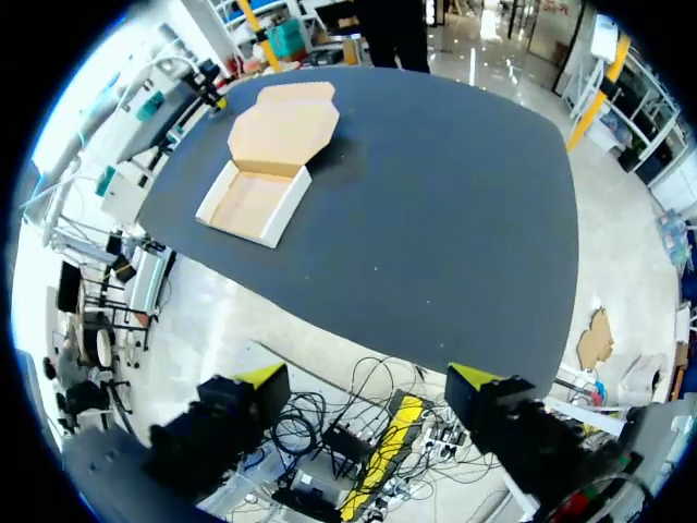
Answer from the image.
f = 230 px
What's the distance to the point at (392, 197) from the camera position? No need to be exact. About 14 inches
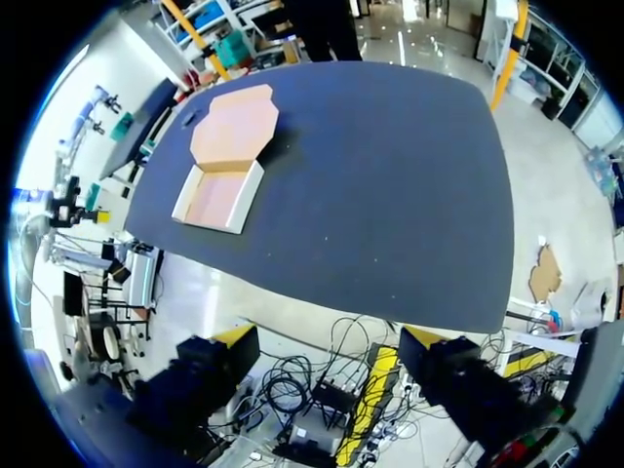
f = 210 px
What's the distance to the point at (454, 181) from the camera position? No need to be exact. About 12 inches
